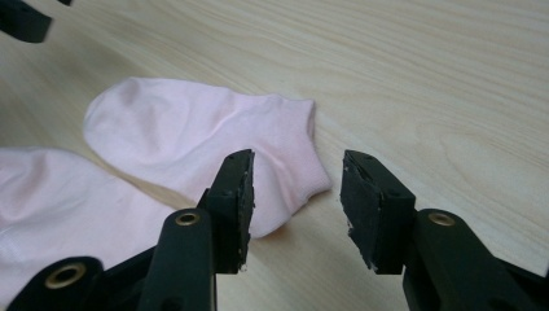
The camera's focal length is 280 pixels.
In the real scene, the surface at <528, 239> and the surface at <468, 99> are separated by 0.081 meters, point to point.
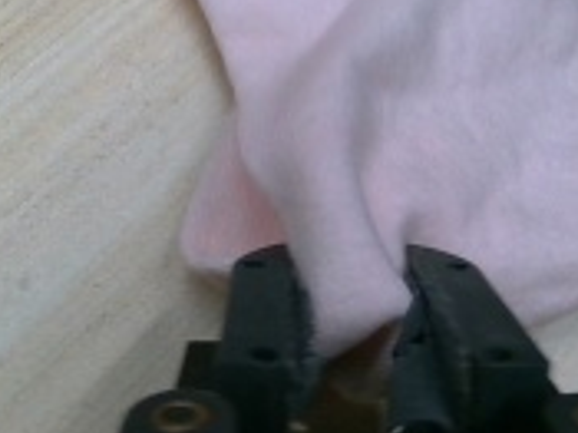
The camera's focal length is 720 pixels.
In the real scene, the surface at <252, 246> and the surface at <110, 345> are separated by 0.031 meters, point to point.
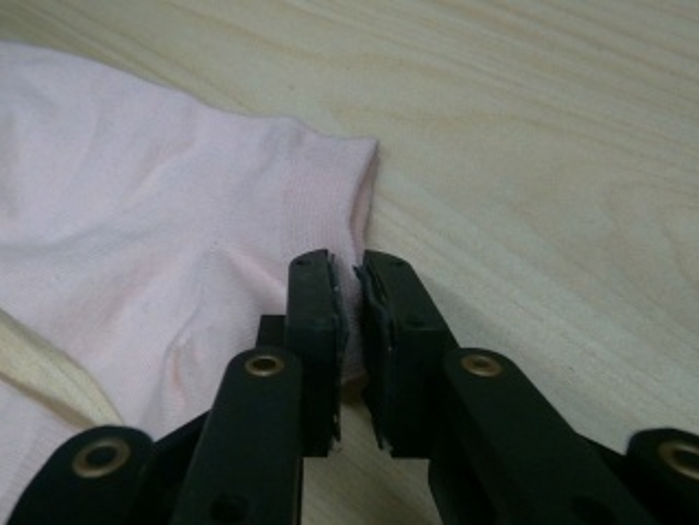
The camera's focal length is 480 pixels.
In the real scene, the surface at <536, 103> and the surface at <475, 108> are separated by 0.016 meters, point to point.
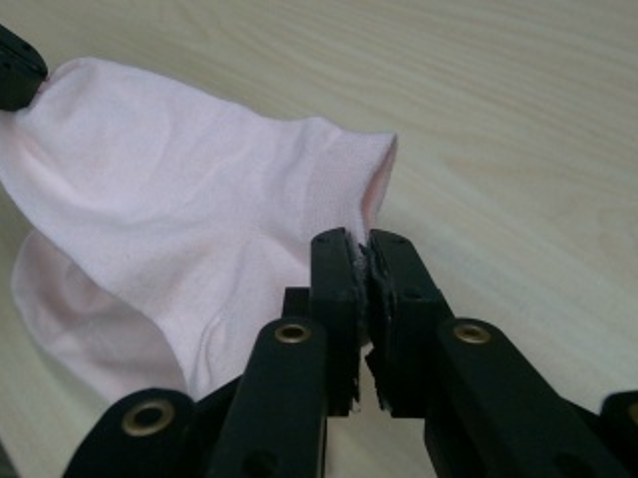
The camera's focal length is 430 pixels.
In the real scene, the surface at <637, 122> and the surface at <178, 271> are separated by 0.238 meters, point to point.
